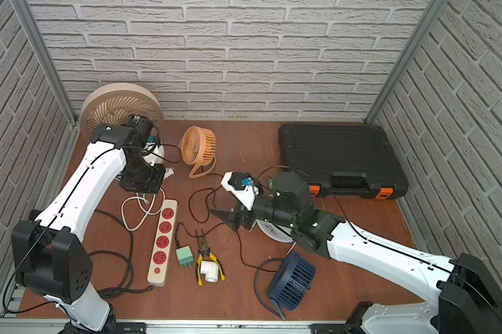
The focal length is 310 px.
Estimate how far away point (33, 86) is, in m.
1.002
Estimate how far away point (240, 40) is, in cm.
100.3
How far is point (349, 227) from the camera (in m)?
0.574
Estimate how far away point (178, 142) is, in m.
1.103
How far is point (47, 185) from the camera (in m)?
1.083
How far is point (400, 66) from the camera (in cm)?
104.5
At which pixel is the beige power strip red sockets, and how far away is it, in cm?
(158, 270), 83.3 cm
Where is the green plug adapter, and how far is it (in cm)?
(184, 254), 87.0 cm
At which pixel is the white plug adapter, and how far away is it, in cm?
(210, 268), 83.5 cm
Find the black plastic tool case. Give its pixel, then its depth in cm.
(351, 160), 100.2 cm
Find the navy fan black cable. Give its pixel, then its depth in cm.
(270, 259), 87.9 cm
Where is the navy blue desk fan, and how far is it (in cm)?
(291, 283), 71.8 cm
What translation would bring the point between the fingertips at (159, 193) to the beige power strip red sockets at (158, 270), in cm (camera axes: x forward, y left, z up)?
1.3, 0.5, -20.9
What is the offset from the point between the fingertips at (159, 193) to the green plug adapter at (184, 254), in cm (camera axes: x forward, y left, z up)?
5.0, -6.2, -17.8
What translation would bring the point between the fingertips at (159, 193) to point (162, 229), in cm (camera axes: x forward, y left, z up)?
8.8, 0.3, -11.7
